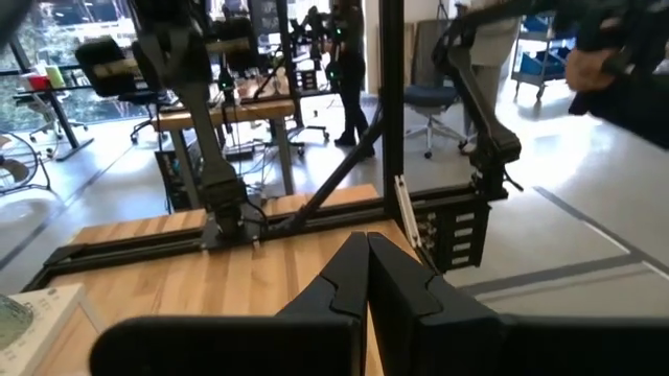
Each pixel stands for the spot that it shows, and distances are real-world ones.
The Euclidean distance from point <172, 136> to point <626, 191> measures 3.20 meters.
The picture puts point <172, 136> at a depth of 1.95 meters.
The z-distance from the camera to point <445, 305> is 0.06 meters.
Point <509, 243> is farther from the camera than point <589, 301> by 0.46 meters.
